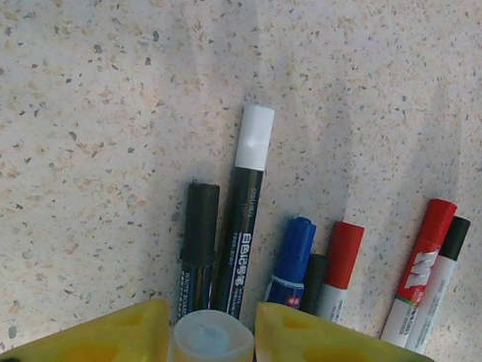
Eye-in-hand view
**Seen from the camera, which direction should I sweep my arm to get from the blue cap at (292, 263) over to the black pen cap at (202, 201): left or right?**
left

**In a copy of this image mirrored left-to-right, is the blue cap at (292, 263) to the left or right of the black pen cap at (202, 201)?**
left

